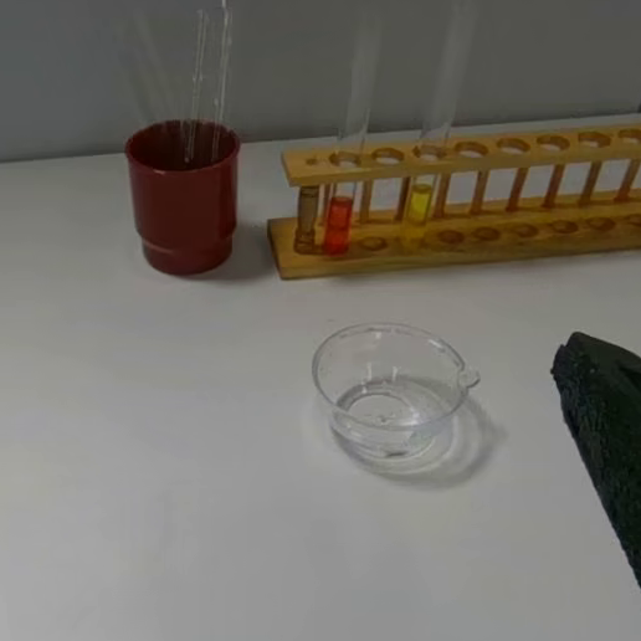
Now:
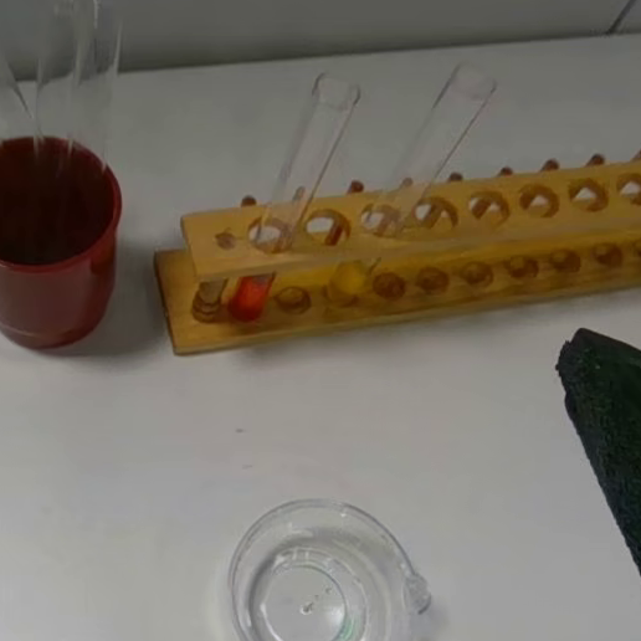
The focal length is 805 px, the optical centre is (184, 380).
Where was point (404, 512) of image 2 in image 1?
[468, 371]
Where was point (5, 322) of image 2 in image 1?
[152, 241]
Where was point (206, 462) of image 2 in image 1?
[303, 337]
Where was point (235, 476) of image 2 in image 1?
[326, 345]
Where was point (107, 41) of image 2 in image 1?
[238, 114]
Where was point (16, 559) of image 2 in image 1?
[153, 386]
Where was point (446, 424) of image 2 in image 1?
[504, 321]
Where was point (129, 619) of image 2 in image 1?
[238, 423]
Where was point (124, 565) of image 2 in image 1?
[236, 392]
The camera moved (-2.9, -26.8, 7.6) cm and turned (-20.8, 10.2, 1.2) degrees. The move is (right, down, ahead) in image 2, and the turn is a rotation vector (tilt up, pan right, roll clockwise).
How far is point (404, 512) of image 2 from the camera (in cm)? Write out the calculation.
Same point in image 1: (468, 371)
Lens distortion: small
Without the rotation = (468, 371) rotated by (20.8, -10.2, -1.2) degrees = (325, 66)
Shift in y = 66 − 512 = -446 px
Pixels from centre = 66 − 380 = -314 px
Depth = (focal length × move down − pixels from centre × move ahead) / shift = (805 × (-26.8) − (-314) × 7.6) / (-446) = (-21574 − (-2386.4)) / (-446) = -19187.6 / (-446) = 43.0 cm
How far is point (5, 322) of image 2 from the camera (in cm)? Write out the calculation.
Same point in image 1: (152, 241)
Lens distortion: small
Without the rotation = (152, 241) rotated by (20.8, -10.2, -1.2) degrees = (-18, -103)
Shift in y = -103 − 322 = -425 px
Pixels from centre = -103 − 380 = -483 px
Depth = (focal length × move down − pixels from centre × move ahead) / shift = (805 × (-26.8) − (-483) × 7.6) / (-425) = (-21574 − (-3670.8)) / (-425) = -17903.2 / (-425) = 42.1 cm
